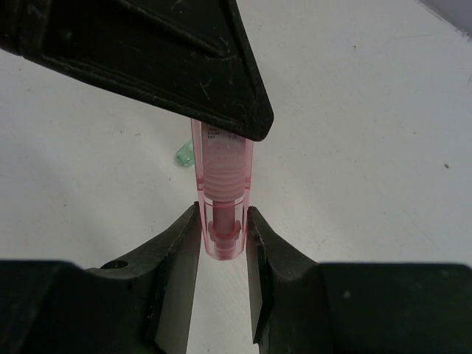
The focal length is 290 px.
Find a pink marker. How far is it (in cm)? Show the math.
Location: (221, 184)
Endpoints: (198, 190), (249, 187)
Apparent span = sqrt((249 - 198)^2 + (190 - 187)^2) = 51 px
Physical span: about 2.4 cm
Distance from the camera = focal length * physical span / apparent span = 290 * 2.4 / 51 = 13.6 cm
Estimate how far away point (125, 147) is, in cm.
32.2
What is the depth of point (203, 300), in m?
0.270
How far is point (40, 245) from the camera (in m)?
0.274
